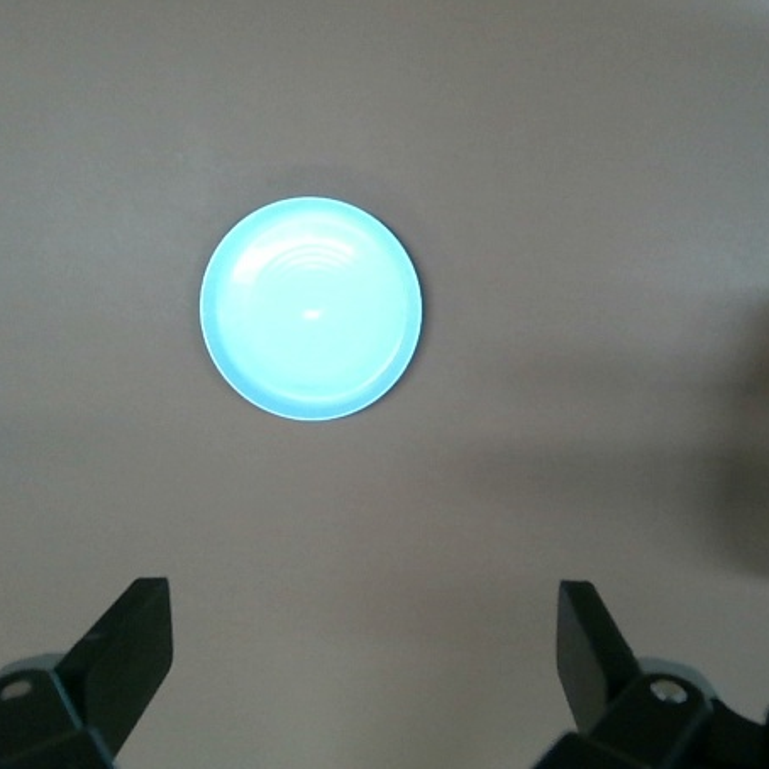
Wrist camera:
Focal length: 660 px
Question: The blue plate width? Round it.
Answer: For the blue plate, the width is 0.18 meters.

